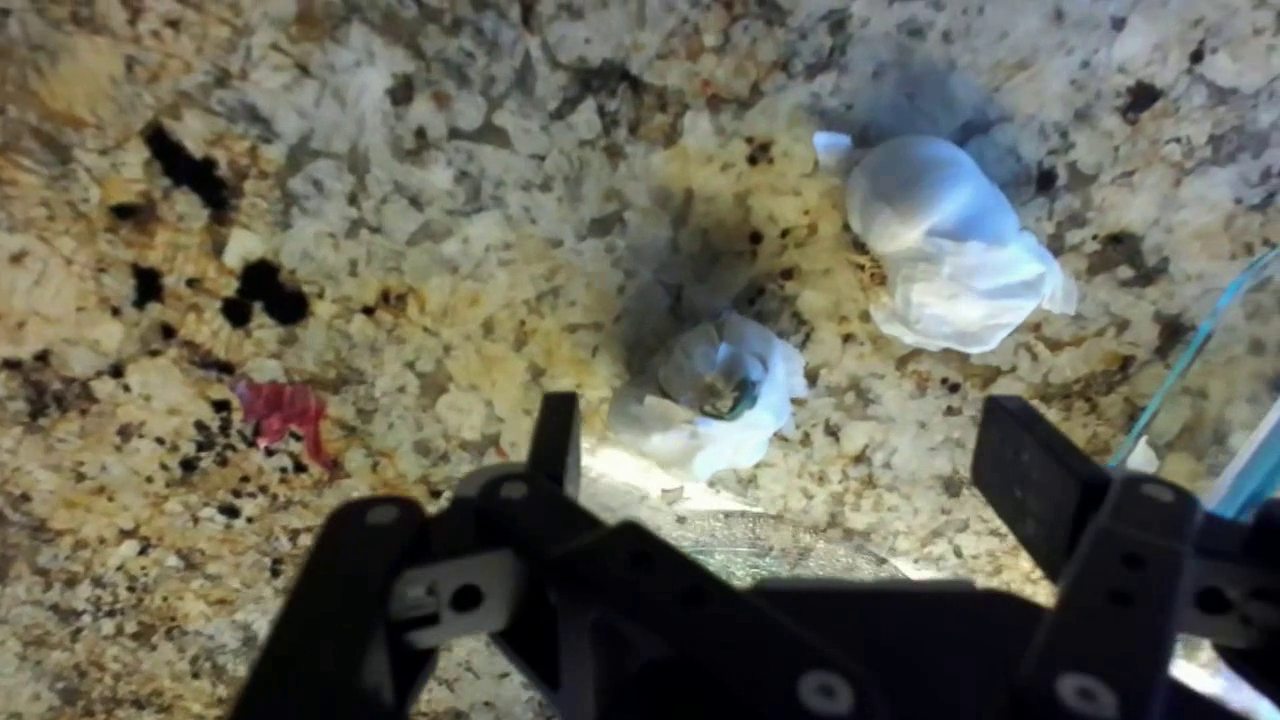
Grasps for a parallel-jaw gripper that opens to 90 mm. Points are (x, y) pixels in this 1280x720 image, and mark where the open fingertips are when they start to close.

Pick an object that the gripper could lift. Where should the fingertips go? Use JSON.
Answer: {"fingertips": [[812, 276], [1035, 169]]}

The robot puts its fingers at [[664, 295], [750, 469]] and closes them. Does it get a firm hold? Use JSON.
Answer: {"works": true}

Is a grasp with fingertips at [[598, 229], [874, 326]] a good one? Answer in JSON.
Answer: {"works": false, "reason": "slips"}

